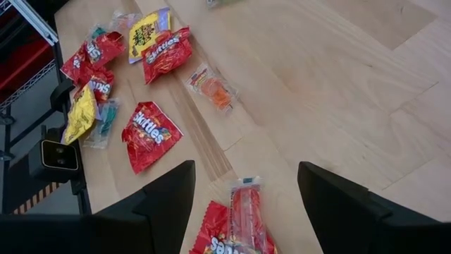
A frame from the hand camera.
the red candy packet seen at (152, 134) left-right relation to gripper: left
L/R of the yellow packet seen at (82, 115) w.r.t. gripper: left
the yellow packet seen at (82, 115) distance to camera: 31.7 cm
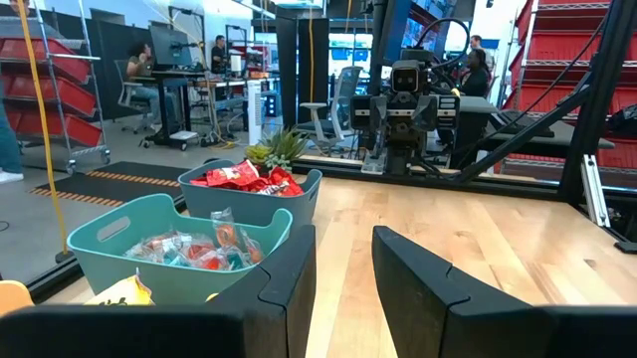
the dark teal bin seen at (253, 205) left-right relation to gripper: left
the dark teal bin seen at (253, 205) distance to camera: 43.8 cm
